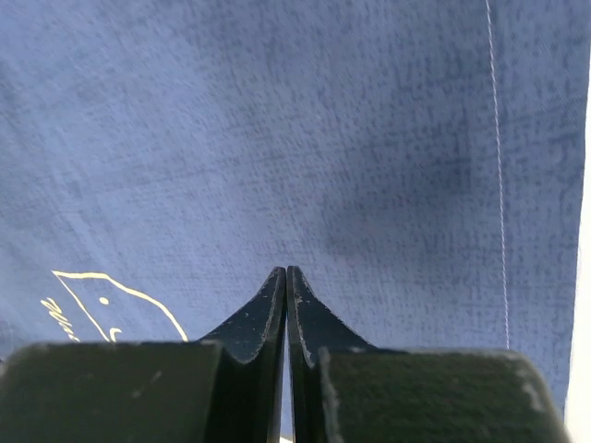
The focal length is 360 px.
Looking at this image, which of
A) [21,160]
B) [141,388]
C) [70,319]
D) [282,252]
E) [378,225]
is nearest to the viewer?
[141,388]

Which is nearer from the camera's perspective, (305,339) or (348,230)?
(305,339)

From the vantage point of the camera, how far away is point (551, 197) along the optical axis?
0.358ft

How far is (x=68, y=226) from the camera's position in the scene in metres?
0.24

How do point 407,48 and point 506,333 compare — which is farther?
point 506,333

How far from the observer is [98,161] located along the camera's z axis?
193mm

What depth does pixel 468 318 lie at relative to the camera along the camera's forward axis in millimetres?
145

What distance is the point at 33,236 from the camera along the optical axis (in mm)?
272

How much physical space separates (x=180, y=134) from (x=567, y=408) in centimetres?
20.0

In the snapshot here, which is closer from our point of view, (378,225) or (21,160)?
(378,225)

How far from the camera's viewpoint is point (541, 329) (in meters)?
0.13

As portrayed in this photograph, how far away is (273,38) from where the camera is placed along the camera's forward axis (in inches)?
4.72

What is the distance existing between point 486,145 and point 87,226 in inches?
9.01

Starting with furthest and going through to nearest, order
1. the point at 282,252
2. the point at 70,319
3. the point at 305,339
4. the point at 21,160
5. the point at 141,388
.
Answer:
the point at 70,319 → the point at 21,160 → the point at 282,252 → the point at 305,339 → the point at 141,388

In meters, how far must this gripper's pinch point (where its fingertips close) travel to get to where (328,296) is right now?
0.03

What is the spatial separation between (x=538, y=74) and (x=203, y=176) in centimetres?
13.0

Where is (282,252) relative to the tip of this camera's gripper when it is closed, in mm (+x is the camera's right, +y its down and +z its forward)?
(-3, -7, 21)

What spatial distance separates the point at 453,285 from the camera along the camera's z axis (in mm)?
140

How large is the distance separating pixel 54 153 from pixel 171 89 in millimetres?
105

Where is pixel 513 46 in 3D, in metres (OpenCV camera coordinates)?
(0.058, -0.047, 0.095)

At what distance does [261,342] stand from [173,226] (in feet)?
0.44

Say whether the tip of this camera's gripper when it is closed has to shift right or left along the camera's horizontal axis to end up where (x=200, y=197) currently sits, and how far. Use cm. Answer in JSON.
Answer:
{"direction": "left", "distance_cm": 4.2}

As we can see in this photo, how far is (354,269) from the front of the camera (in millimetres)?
157

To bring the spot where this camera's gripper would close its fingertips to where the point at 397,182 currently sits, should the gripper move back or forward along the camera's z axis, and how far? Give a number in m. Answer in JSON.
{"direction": "back", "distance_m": 0.021}

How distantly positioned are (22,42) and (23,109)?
0.04 m

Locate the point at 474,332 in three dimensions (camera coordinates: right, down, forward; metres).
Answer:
(0.074, 0.044, 0.148)

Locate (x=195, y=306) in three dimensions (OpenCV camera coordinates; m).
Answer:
(-0.064, 0.052, 0.229)
